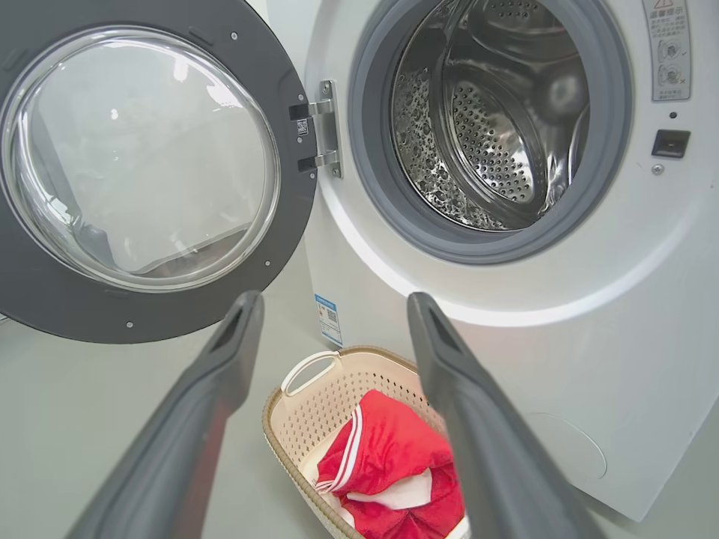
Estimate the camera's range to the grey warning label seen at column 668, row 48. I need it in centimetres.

31.0 centimeters

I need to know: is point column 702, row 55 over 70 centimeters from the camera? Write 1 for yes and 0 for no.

0

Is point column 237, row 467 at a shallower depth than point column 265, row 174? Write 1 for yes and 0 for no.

0

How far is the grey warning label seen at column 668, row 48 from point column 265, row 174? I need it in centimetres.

42.4 centimeters

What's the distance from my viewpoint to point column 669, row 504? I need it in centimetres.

52.1 centimeters

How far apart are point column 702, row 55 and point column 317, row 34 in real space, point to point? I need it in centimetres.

42.0 centimeters

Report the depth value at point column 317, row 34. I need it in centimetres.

51.9 centimeters

